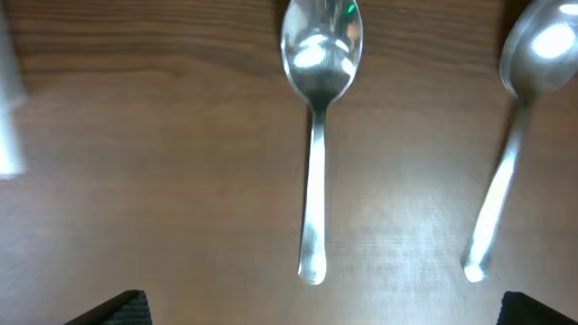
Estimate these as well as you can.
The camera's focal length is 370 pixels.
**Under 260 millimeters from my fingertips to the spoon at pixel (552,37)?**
yes

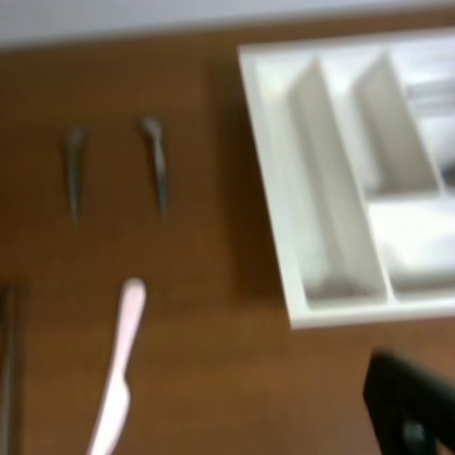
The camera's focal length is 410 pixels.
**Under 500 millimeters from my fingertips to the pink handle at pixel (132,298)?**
yes

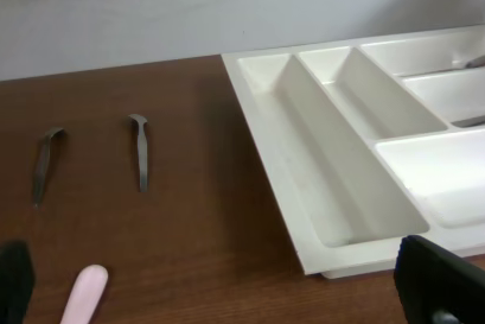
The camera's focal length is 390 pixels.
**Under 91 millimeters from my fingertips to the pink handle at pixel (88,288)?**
no

